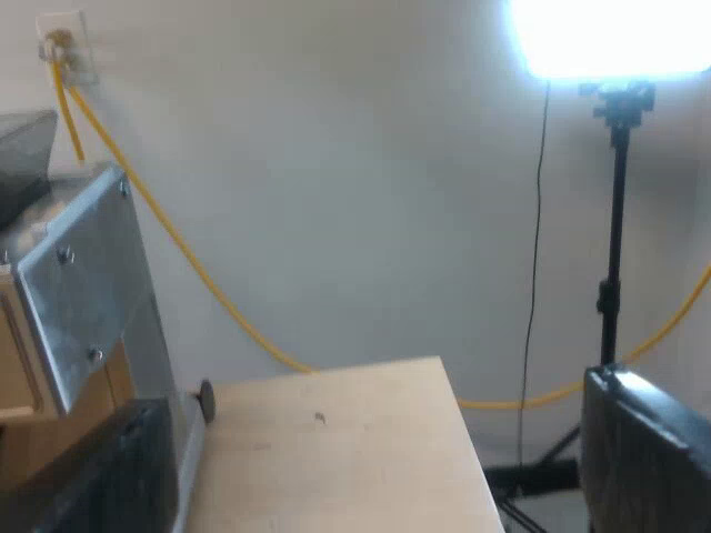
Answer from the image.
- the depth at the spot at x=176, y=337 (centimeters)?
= 131.2
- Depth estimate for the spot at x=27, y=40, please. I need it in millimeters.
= 1100
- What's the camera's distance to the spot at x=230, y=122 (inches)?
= 46.5
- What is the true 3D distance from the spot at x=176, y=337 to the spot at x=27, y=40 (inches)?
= 22.4
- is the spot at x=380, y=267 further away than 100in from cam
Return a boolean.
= false
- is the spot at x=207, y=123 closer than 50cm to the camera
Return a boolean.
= false
